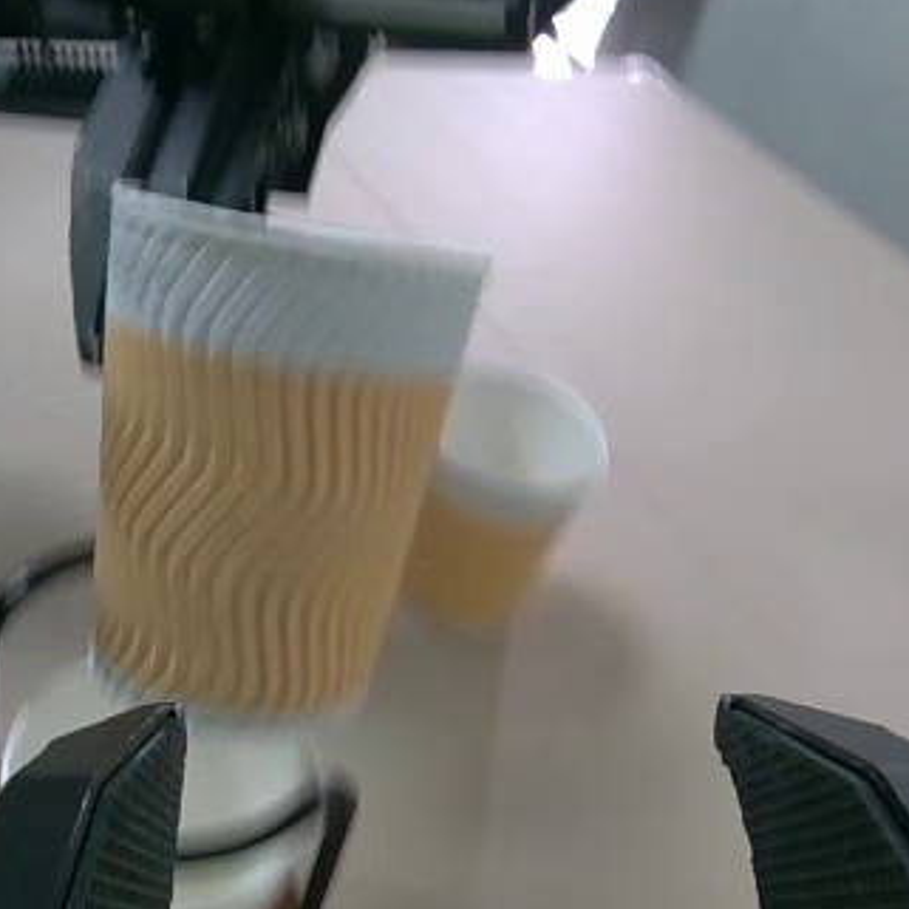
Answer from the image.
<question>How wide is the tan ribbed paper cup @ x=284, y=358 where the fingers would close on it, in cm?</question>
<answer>About 5.7 cm.</answer>
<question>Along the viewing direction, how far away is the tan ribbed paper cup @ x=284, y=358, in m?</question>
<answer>About 0.176 m.</answer>
